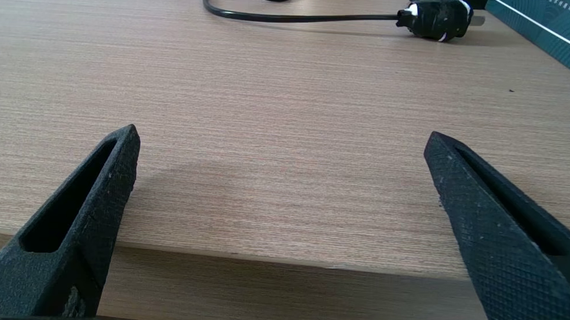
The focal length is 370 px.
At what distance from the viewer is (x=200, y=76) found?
0.181 m

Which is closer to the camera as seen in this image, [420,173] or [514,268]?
[514,268]

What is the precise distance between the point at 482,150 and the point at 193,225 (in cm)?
11.4

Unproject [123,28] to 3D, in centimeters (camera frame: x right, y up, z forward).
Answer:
(-10.2, 8.3, 22.5)

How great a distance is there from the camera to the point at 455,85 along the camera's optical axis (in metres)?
0.197

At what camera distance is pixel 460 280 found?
0.100m

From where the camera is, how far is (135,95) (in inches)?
6.30

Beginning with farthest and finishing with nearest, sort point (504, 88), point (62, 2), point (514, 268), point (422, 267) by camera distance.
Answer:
point (62, 2) > point (504, 88) > point (422, 267) > point (514, 268)

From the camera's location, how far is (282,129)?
0.149 metres

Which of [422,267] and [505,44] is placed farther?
[505,44]

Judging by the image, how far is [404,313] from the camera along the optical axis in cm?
10.8

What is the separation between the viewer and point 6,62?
174 mm

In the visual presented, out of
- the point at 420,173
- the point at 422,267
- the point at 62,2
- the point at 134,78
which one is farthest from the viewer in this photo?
the point at 62,2

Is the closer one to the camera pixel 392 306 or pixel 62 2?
pixel 392 306

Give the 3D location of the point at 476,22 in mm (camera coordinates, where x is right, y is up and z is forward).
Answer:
(126, 91, 257)

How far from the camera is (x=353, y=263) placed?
3.96 inches

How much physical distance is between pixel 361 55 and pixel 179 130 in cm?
12.5

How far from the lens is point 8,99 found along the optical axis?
0.148 metres

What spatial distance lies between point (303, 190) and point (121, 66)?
121 mm

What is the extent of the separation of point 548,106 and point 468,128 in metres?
0.055

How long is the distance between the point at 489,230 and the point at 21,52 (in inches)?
8.68

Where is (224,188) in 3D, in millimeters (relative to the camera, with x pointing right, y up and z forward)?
(-20, -9, 119)
